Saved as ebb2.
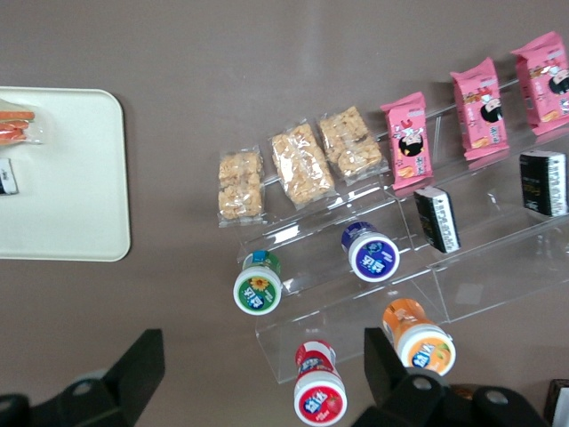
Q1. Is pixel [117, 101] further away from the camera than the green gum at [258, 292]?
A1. yes

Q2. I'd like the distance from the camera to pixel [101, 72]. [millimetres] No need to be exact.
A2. 508

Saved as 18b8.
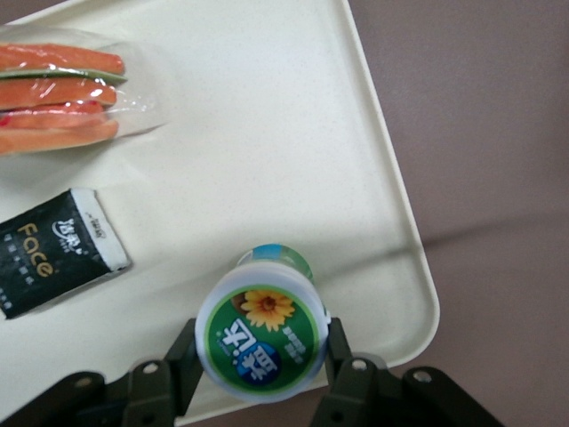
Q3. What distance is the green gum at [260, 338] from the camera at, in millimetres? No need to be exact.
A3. 139

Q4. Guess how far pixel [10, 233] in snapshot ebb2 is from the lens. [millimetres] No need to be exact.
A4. 553

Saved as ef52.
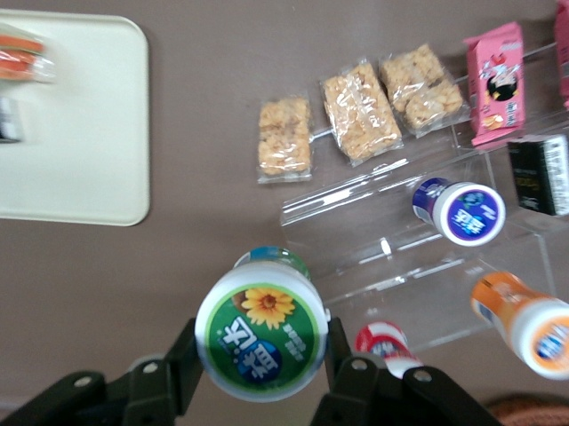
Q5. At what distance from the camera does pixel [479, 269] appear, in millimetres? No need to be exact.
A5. 475

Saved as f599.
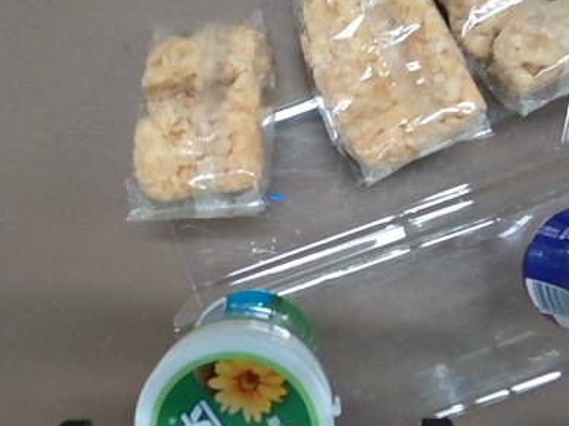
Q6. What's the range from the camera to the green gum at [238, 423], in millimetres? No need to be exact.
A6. 152

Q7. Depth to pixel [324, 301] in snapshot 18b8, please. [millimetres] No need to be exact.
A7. 219

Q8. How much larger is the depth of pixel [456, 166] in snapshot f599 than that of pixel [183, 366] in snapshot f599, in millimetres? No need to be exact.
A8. 167

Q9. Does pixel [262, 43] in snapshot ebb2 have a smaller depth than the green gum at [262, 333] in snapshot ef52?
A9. no

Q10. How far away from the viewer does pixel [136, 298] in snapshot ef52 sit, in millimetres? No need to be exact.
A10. 498

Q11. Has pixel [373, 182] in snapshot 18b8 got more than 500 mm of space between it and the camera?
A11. no

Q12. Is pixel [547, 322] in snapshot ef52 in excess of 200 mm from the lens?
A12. yes

